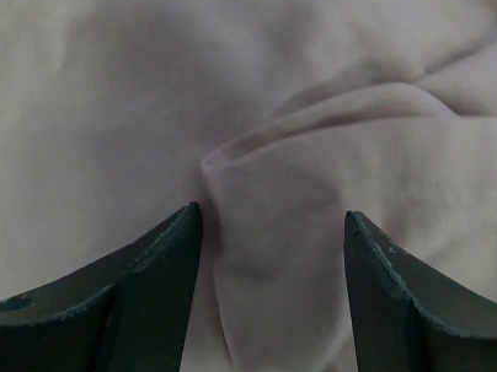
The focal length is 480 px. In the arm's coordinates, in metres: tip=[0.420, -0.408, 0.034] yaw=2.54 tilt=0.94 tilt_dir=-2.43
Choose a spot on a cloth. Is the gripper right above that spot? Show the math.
Cloth: pixel (290, 46)
Where the gripper would land: (270, 219)
Gap right in the picture ≈ 0.007 m
Gap up in the picture ≈ 0.056 m
Picture right, in the arm's axes = (cos(yaw), sin(yaw)) = (cos(2.54), sin(2.54)) = (-0.824, 0.566)
Picture up, in the arm's axes = (-sin(yaw), cos(yaw)) = (-0.566, -0.824)
Move = gap right × picture right + gap up × picture up = 0.007 × (-0.824, 0.566) + 0.056 × (-0.566, -0.824) = (-0.037, -0.042) m
Goal = tip + move = (0.420, -0.408) + (-0.037, -0.042) = (0.383, -0.450) m
Distance to move = √((-0.037)² + (-0.042)²) = 0.056 m
Lined up (within 0.02 m)? 0.056 ≥ 0.02, so no
